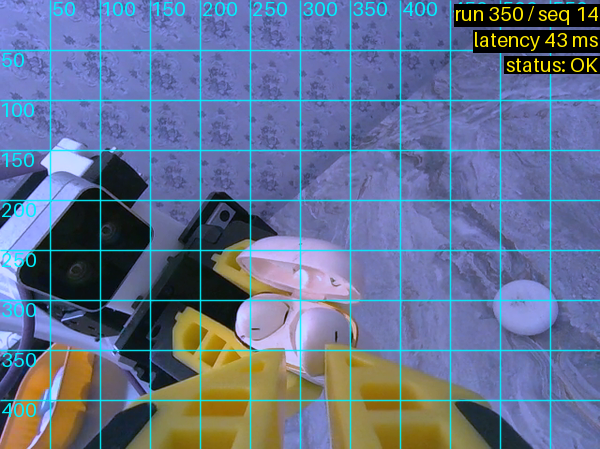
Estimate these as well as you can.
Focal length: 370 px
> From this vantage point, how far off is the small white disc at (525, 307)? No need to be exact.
Around 31 cm.
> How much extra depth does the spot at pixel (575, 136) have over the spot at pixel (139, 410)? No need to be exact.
Around 34 cm.
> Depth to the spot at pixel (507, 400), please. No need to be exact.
Around 30 cm.
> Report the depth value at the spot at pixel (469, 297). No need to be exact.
Around 37 cm.
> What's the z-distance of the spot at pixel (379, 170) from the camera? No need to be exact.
Around 58 cm.
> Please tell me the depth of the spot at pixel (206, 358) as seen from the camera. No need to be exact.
Around 14 cm.
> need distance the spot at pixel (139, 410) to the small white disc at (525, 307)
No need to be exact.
Around 33 cm.
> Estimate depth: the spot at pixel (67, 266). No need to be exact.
Around 13 cm.
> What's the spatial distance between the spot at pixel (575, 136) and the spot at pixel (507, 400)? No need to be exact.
Around 30 cm.
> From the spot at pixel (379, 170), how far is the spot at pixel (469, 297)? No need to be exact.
Around 27 cm.
